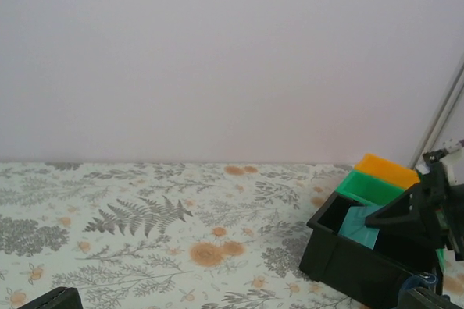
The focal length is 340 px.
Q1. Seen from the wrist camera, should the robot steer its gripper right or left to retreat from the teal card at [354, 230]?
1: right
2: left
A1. 2

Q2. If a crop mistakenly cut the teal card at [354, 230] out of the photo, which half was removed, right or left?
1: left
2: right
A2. 2

